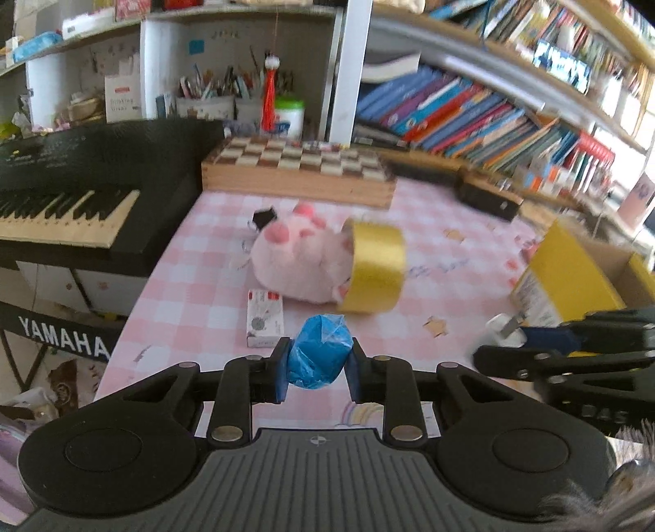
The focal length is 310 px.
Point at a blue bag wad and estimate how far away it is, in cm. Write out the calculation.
Position in the image: (319, 355)
Edges: (309, 389), (332, 314)
Apparent size = sqrt((332 - 309)**2 + (389 - 314)**2) = 78 px
True size ~ 3.4 cm
Depth = focal length * true size / apparent size = 310 * 3.4 / 78 = 13.5 cm
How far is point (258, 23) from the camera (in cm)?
58.1
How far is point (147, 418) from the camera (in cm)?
5.9
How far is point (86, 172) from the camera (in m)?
0.385
